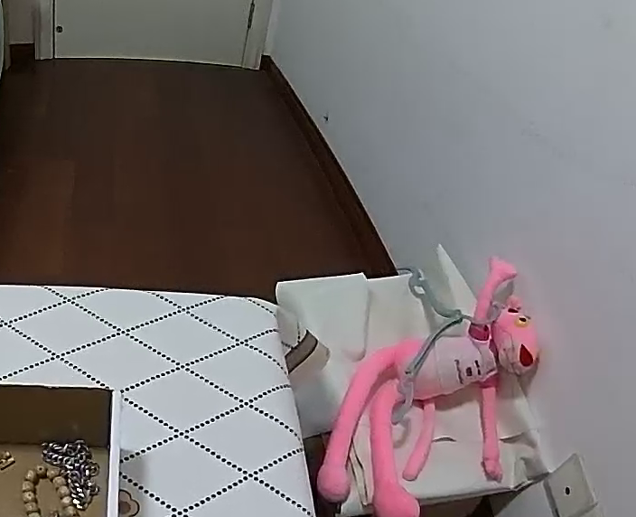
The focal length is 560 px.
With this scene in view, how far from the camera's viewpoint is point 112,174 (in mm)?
1453

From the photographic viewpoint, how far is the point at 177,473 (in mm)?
376

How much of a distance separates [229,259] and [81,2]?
1.405 meters

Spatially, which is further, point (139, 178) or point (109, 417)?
point (139, 178)

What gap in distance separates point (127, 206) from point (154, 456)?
1076 millimetres

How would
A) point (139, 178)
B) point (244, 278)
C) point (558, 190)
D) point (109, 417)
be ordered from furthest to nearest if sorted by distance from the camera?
point (139, 178)
point (244, 278)
point (558, 190)
point (109, 417)

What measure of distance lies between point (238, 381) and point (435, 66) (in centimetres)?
91.6

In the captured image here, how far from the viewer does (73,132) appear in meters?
1.593

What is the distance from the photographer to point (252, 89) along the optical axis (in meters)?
2.162

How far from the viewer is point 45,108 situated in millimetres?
1686

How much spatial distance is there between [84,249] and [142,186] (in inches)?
12.06

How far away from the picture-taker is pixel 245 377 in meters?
0.466

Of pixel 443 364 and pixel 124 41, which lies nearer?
pixel 443 364

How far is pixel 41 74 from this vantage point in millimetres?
1911

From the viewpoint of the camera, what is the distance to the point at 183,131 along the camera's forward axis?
174.1cm

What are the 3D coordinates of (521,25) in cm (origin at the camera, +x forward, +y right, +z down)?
(86.7, 37.2, -41.2)

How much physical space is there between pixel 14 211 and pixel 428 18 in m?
1.077

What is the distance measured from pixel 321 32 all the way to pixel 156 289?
1.079 m

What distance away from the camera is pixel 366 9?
4.707 ft

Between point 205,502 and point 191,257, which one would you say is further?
point 191,257

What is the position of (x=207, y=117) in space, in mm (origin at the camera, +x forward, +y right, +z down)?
(1874, -354, -497)

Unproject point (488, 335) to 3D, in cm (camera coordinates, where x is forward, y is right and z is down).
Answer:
(83.4, 26.7, 10.4)

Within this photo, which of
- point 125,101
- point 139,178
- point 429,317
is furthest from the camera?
point 125,101
